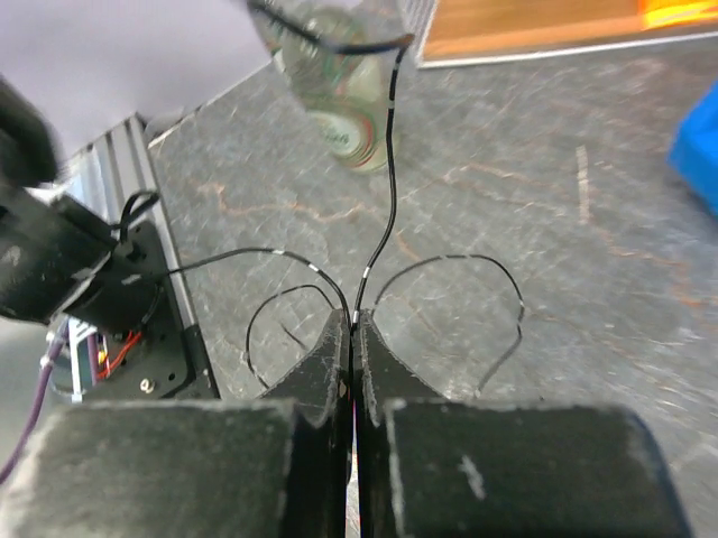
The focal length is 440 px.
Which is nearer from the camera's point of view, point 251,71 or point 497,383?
point 497,383

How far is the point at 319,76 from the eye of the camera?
301 mm

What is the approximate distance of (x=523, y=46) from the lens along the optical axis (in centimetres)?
38.5

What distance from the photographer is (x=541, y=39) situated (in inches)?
14.92

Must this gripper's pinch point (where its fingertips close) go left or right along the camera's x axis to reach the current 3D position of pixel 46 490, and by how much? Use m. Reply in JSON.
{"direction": "left", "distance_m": 0.019}

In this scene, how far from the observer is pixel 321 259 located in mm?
360

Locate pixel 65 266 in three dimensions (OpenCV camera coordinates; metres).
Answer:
(-0.194, -0.002, 0.289)

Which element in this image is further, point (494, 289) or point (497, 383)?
point (494, 289)

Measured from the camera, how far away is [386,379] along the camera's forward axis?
3.51 inches

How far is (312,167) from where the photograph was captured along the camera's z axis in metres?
0.415

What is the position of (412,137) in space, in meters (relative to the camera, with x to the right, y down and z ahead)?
(0.049, -0.118, 0.390)

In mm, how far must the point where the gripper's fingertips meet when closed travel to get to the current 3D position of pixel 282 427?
115

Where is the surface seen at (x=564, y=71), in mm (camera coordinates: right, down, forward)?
(176, -168, 367)

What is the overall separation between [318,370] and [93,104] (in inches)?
23.55

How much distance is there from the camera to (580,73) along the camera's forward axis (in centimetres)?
36.1

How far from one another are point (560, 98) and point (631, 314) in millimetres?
192

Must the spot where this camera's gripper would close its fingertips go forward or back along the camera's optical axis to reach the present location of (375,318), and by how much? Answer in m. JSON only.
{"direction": "forward", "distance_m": 0.169}

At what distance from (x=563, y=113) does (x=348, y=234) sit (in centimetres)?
19.7

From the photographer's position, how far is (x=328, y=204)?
38.6 centimetres

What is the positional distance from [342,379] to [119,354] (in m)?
0.345

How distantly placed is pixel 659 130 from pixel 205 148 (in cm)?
42.6

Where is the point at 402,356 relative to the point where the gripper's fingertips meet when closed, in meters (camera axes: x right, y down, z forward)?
(0.033, 0.041, 0.149)

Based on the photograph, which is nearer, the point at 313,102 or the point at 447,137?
the point at 313,102

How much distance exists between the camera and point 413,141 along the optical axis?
1.270ft

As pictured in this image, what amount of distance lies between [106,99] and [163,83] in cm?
7.2

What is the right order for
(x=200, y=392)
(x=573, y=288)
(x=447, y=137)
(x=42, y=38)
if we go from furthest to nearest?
1. (x=42, y=38)
2. (x=447, y=137)
3. (x=200, y=392)
4. (x=573, y=288)

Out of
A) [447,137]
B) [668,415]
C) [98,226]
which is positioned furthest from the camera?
[447,137]
